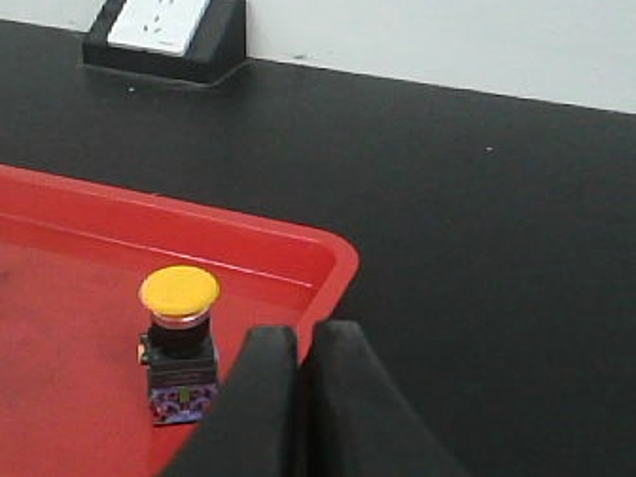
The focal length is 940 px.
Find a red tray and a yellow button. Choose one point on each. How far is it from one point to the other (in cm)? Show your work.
Red tray: at (14, 398), depth ≈ 50.1 cm
Yellow button: at (178, 292), depth ≈ 46.0 cm
Gap in the image plane ≈ 11.1 cm
Depth gap = 50.1 − 46.0 = 4.1 cm
Total distance = √(gap in the image plane² + depth gap²) = √(11.1² + 4.1²) = 11.8 cm
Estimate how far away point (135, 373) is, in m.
0.522
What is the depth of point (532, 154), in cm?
79.0
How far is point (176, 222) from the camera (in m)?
0.626
